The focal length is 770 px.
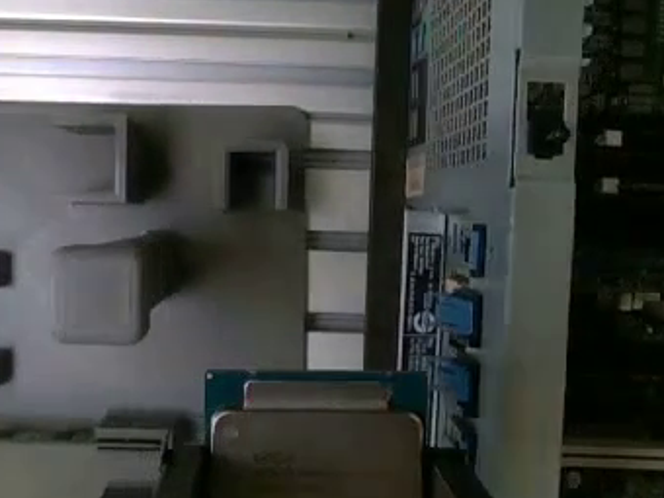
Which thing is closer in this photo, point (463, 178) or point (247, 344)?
point (463, 178)

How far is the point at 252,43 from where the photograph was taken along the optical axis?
367mm

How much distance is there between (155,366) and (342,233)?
4.35 inches

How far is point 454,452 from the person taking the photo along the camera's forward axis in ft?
0.531

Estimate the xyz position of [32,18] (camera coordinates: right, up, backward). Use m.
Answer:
(-0.145, 0.111, -0.358)

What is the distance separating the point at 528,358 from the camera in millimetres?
208

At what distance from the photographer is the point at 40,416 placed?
0.362 m

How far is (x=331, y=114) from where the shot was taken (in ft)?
1.220

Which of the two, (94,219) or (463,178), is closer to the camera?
(463,178)

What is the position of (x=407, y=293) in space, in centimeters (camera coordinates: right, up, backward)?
(3.4, -2.0, -36.0)

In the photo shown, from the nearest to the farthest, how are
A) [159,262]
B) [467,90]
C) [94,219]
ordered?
[467,90] → [159,262] → [94,219]

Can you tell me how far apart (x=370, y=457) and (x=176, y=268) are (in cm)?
22.4

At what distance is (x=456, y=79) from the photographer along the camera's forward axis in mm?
273

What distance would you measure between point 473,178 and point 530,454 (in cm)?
8.4

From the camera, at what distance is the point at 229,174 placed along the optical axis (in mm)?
334

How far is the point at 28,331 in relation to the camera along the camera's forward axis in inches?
14.13

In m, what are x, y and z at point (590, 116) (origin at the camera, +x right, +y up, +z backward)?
(0.116, 0.060, -0.360)

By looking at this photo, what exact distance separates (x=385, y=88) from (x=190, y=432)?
18.6 centimetres

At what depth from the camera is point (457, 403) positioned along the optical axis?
9.68 inches

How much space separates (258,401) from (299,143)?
0.741ft

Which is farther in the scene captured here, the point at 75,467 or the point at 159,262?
the point at 75,467

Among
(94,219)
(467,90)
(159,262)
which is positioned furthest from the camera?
(94,219)

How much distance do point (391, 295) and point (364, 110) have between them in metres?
0.090
